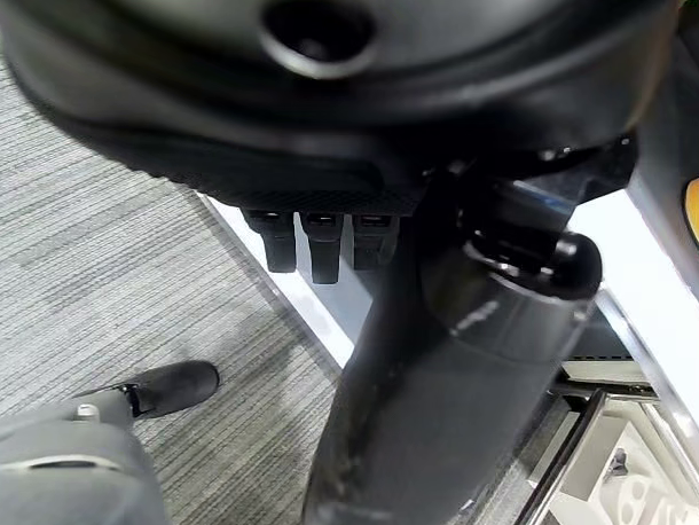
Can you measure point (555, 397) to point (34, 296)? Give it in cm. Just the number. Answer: 95
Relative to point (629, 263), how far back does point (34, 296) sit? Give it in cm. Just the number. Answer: 33
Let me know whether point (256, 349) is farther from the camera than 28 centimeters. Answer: yes
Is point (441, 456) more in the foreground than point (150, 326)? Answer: yes
